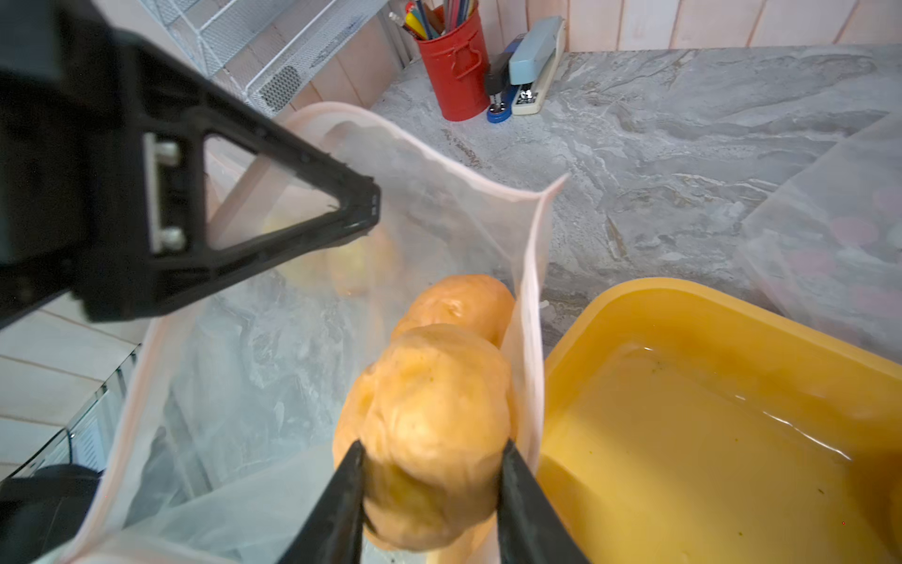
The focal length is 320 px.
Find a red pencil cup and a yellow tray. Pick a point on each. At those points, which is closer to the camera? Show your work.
Red pencil cup: pixel (455, 57), depth: about 42.7 cm
Yellow tray: pixel (721, 443), depth: about 20.8 cm
Comparison: 20.8 < 42.7
Closer: yellow tray
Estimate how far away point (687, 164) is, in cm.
32.0
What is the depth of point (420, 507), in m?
0.07
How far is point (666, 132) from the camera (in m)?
0.35
